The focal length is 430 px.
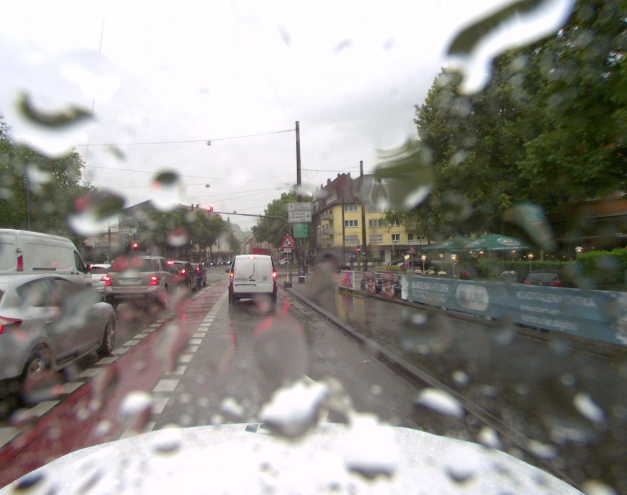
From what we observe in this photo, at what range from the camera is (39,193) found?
183 ft

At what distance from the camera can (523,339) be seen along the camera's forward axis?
787 centimetres

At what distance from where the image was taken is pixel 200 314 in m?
12.1

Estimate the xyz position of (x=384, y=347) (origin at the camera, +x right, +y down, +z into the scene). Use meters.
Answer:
(1.14, 1.65, 7.29)

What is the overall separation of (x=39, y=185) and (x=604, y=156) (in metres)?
60.9

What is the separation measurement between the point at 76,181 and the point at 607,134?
206ft

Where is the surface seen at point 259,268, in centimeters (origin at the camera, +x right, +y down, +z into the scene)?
(-194, 73, 1485)

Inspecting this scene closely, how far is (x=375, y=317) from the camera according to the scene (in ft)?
34.2

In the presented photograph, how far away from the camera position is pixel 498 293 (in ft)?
29.0

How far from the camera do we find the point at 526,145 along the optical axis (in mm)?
11665

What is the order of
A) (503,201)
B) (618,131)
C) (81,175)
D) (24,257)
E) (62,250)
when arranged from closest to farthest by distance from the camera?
1. (618,131)
2. (24,257)
3. (62,250)
4. (503,201)
5. (81,175)

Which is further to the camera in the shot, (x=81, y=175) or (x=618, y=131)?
(x=81, y=175)

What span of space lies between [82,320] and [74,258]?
31.7 feet

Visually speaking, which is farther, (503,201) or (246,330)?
(503,201)

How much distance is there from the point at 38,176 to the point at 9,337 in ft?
204

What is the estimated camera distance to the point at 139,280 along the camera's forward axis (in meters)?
12.9

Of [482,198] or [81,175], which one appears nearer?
[482,198]

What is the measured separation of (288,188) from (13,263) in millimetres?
23167

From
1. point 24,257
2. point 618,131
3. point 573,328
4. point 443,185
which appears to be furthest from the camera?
point 443,185

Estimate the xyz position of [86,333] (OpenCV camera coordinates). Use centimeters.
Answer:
(-324, 121, 581)

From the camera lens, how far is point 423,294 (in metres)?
12.1

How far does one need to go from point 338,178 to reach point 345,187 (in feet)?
2.88

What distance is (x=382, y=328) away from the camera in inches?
353
